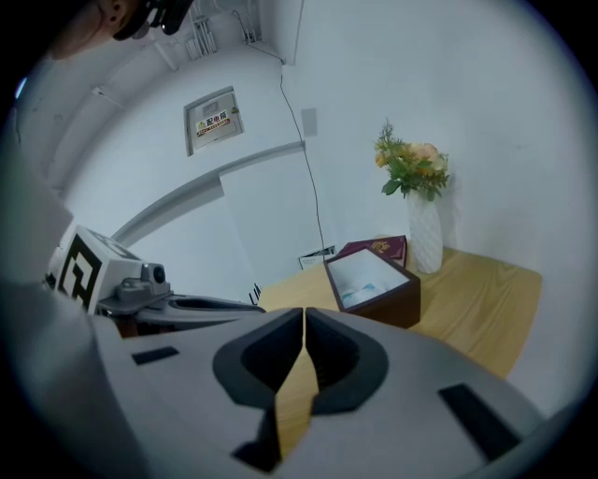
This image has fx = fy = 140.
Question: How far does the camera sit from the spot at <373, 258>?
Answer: Approx. 30.6 centimeters

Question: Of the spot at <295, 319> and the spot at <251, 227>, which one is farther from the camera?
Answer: The spot at <251, 227>

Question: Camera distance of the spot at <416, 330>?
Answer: Approx. 16.7 centimeters

